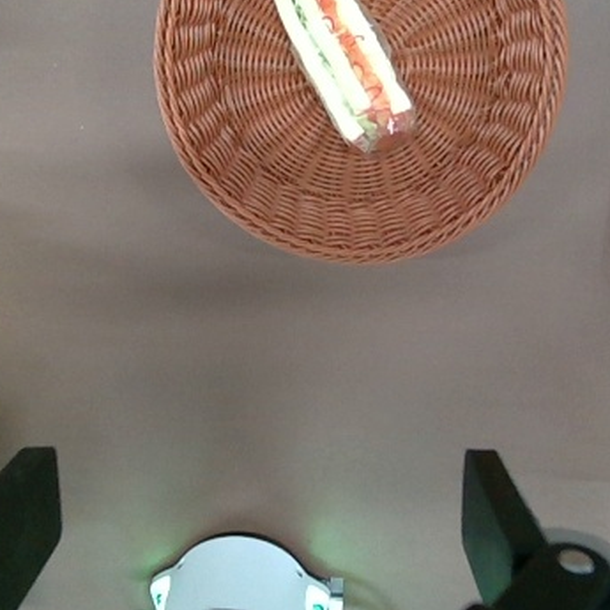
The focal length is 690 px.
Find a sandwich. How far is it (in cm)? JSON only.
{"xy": [343, 52], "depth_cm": 44.3}
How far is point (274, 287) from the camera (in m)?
0.609
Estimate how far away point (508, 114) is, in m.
0.518
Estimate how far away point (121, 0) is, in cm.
53.2
